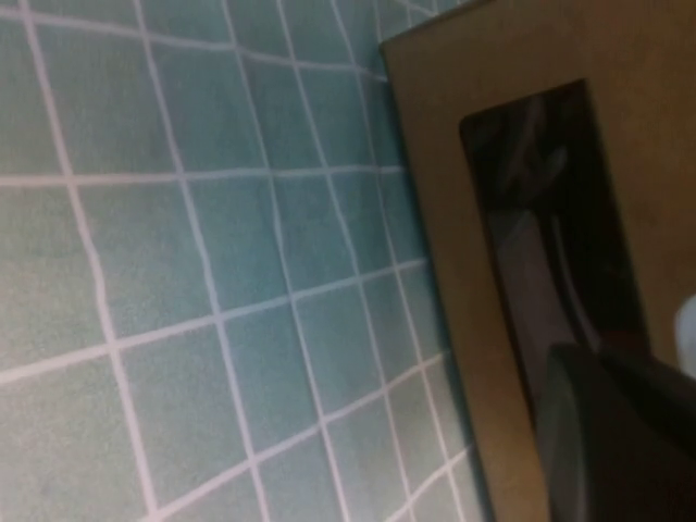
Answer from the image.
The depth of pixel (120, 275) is 19.8 cm.
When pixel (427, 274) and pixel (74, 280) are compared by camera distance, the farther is pixel (427, 274).
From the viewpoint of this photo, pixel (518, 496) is 33.6 cm away.
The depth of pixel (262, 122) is 26.6 cm.
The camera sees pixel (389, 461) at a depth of 28.5 cm.
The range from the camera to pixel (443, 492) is 31.8 cm.
